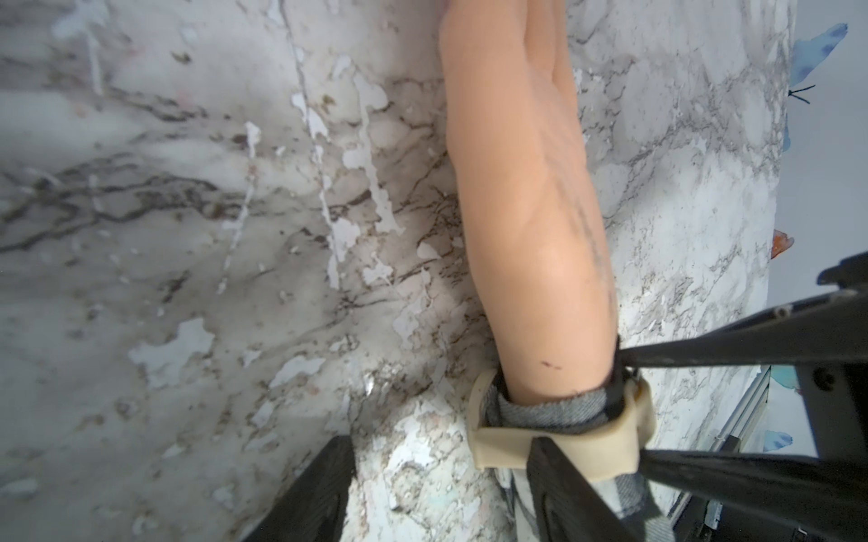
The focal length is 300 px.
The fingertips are 20 mm off the table.
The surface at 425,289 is 0 mm above the table.
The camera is 93 mm above the table.
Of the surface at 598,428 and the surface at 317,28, the surface at 598,428 is higher.
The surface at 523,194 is 43 mm above the table.
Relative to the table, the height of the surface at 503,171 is 40 mm.
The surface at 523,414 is 37 mm above the table.
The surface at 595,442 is 52 mm above the table.
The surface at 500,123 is 39 mm above the table.
